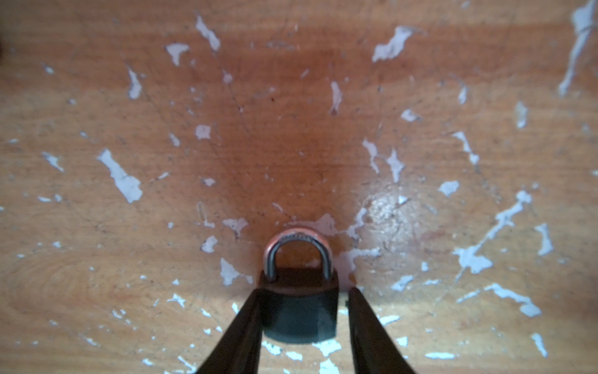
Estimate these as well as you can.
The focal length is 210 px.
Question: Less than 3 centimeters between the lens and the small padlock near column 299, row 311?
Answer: No

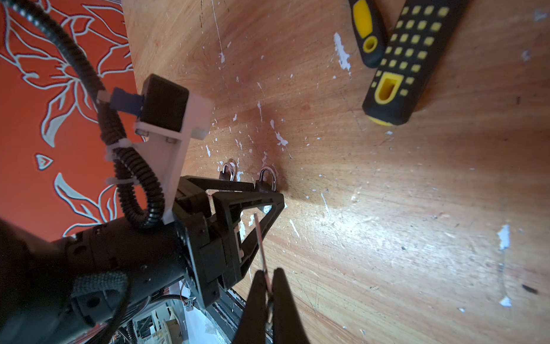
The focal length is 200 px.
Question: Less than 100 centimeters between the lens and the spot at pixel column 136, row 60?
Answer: Yes

